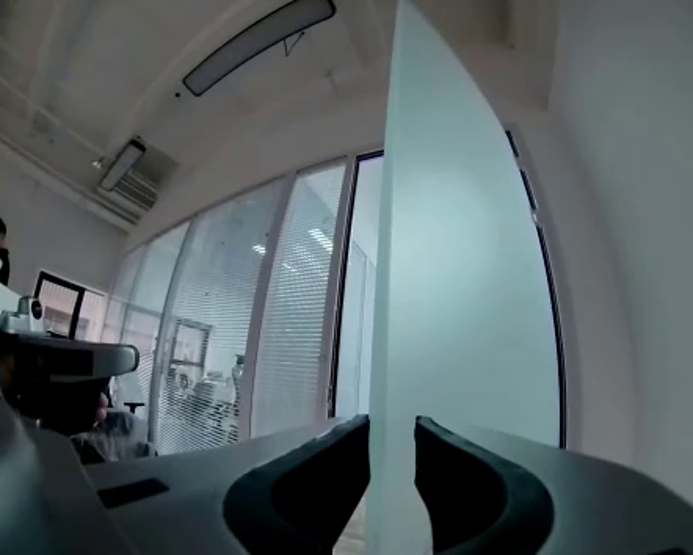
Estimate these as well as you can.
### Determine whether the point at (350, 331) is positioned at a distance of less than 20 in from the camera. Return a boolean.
false

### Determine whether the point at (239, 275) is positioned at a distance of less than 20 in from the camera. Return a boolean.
false

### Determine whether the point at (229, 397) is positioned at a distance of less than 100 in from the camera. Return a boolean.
true

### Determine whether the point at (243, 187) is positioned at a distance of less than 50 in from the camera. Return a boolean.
false

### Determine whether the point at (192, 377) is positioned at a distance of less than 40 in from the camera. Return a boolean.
false

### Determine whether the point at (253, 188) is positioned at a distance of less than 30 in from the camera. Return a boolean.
false

